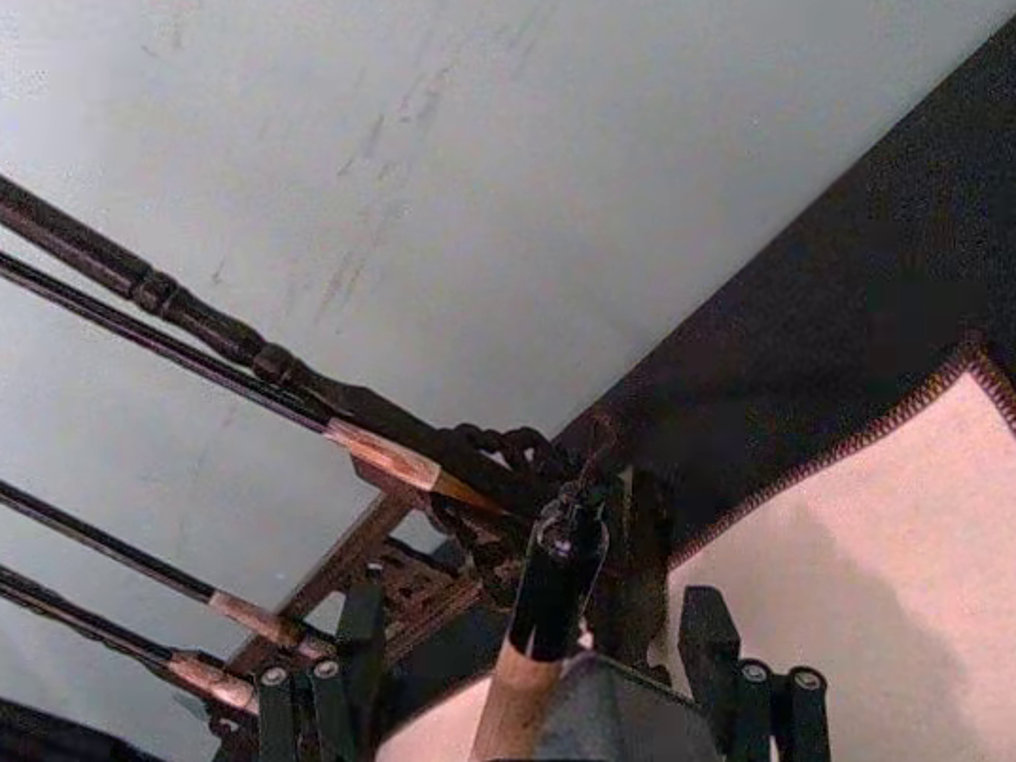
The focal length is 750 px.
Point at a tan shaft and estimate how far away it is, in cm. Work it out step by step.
Position in the image: (523, 683)
Endpoints: (486, 700), (544, 719)
Span in pixels = sqrt((544 - 486)^2 + (719 - 700)^2) = 61 px
Physical span: about 1.2 cm
Depth = focal length * physical span / span in pixels = 750 * 1.2 / 61 = 14.8 cm
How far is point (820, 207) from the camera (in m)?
0.322
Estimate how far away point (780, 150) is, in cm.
32.7
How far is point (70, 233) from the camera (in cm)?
21.8
